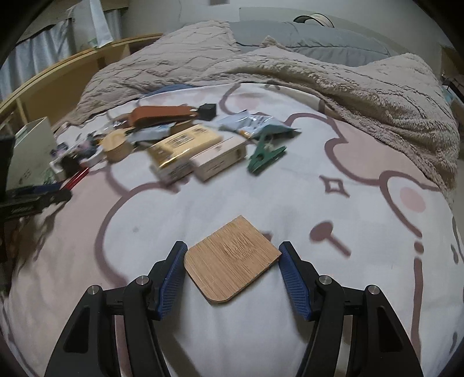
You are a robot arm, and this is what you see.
The width across the pale slim box near 223,155 works out to 25 mm.
The longest measurement of the pale slim box near 223,155 is around 59 mm.
Relative to the camera, the beige blanket near 368,97 sits at a depth of 191 mm.
A string stretched from the beige blanket near 368,97 to the pale slim box near 223,155 would measure 258 mm.
